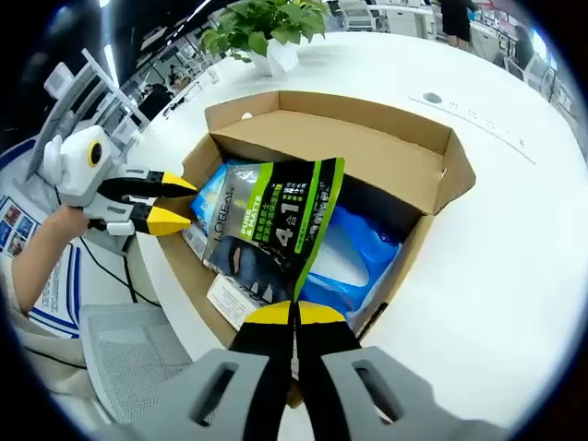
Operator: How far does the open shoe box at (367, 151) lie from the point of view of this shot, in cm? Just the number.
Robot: 17.0
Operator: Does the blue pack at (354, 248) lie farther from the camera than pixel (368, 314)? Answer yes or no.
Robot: yes
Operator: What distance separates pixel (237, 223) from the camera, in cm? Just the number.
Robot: 19.0
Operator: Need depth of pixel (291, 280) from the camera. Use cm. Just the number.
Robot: 13.9
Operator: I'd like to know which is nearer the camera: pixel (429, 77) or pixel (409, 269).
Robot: pixel (409, 269)
